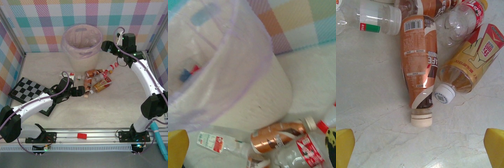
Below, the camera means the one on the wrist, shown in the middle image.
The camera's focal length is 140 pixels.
To be in line with the bin at pixel x=259, y=94, the fingertips should slide 0.7 centimeters right.
